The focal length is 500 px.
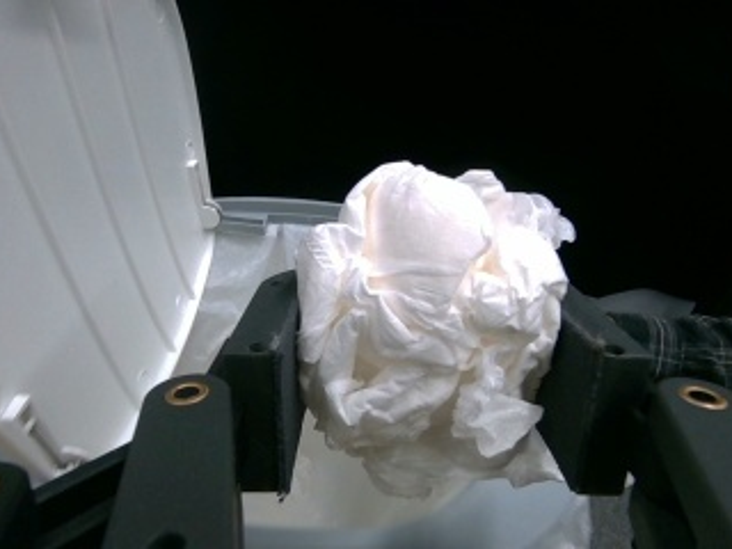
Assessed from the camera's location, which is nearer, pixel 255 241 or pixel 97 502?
pixel 97 502

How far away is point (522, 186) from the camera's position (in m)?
1.30

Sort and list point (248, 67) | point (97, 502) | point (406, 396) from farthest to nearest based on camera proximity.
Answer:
1. point (248, 67)
2. point (406, 396)
3. point (97, 502)

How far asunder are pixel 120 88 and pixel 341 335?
5.78 inches

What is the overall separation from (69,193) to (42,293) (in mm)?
33

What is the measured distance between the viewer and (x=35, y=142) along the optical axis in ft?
0.44

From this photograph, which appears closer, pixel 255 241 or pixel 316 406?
pixel 316 406

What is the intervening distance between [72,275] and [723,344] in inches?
20.05

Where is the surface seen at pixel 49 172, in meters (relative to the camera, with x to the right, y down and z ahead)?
(-0.089, -0.029, 0.140)

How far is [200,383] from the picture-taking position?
0.234 feet

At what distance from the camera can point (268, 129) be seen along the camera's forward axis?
134.9 centimetres

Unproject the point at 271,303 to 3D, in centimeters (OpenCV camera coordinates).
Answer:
(-1.7, 0.5, 9.0)

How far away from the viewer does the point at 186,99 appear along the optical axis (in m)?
0.23

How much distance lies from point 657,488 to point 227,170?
150.5 cm

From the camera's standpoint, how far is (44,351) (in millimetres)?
134

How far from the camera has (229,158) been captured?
143.9 centimetres

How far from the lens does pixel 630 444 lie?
7.6 cm

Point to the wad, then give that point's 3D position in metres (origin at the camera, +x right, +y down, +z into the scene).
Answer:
(433, 325), at (0.011, 0.009, 0.084)
